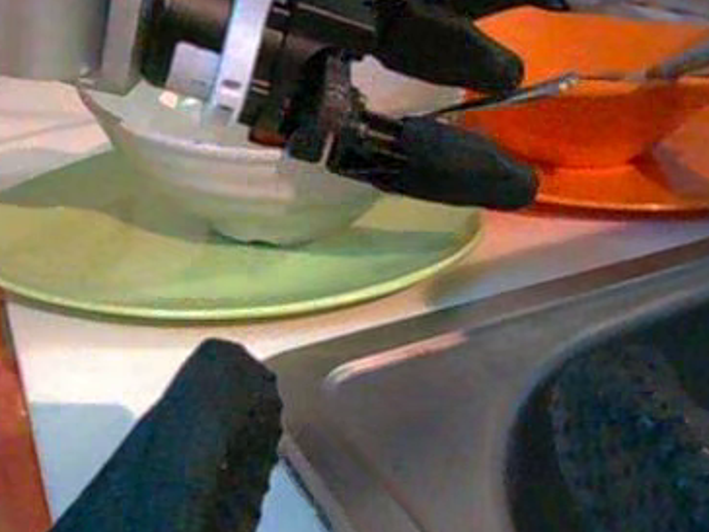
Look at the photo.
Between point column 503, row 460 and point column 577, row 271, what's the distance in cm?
Roughly 12.5 centimeters
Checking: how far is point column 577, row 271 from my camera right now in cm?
Roughly 33.7 centimeters
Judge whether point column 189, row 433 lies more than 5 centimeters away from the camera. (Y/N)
Y
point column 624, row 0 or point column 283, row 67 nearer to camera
Point column 283, row 67
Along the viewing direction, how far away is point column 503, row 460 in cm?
Roughly 23.8 centimeters
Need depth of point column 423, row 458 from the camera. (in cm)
Roughly 23.6 centimeters
